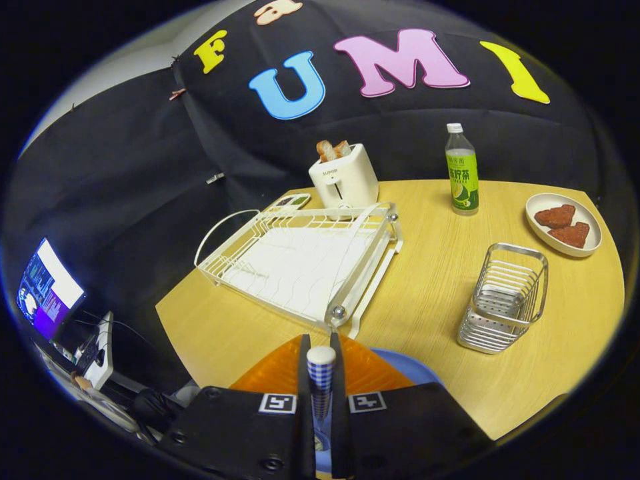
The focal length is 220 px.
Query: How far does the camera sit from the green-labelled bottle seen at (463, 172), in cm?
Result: Approx. 32.3 centimeters
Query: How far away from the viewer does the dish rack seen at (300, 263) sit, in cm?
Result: Approx. 45.0 centimeters
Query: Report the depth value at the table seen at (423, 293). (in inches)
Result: Approx. 10.9 inches
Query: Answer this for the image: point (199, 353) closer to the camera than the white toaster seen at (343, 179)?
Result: Yes
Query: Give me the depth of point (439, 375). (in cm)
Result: Approx. 16.3 centimeters
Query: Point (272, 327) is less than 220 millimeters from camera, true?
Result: No
